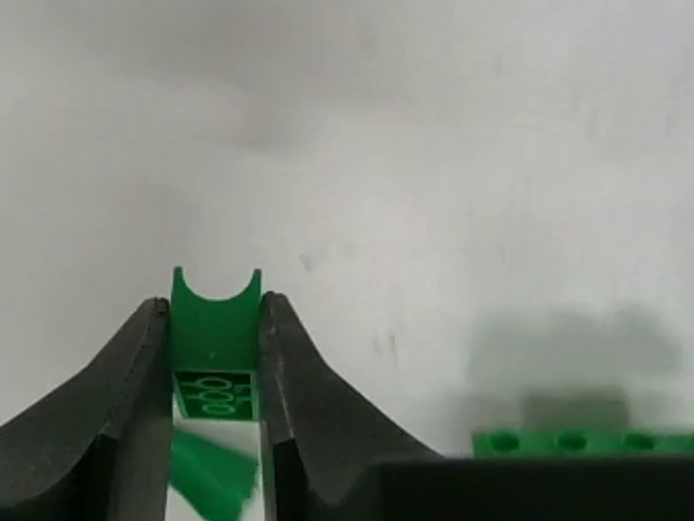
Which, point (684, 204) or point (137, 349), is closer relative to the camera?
point (137, 349)

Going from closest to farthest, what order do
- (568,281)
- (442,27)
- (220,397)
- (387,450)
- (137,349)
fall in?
(387,450), (137,349), (220,397), (442,27), (568,281)

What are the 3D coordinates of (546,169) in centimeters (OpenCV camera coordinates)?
(5.3, -2.4, 22.1)

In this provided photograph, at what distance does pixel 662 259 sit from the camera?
0.755 feet

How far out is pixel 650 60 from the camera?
0.21 meters

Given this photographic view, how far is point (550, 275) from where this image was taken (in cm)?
23.3

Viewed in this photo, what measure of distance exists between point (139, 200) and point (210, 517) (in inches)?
4.23

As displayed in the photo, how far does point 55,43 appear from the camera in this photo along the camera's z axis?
212 millimetres

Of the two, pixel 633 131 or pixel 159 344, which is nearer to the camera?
pixel 159 344

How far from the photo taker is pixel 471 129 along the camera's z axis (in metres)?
0.22

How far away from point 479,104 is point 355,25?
39 millimetres

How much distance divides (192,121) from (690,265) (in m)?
0.14

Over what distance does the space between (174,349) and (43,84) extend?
117mm

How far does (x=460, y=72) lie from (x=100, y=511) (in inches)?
6.63

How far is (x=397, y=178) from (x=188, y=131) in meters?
0.06

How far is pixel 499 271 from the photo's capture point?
0.23 metres

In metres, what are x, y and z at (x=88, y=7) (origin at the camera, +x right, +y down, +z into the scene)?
(-0.070, -0.069, 0.208)

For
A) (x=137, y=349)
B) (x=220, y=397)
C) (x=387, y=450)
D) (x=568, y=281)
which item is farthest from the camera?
(x=568, y=281)

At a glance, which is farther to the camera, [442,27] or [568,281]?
[568,281]

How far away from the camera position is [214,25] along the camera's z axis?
0.686ft

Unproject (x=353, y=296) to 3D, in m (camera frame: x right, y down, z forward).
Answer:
(0.001, 0.010, 0.239)

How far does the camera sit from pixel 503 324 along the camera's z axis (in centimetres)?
24.0

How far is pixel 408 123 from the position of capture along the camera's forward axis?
218mm
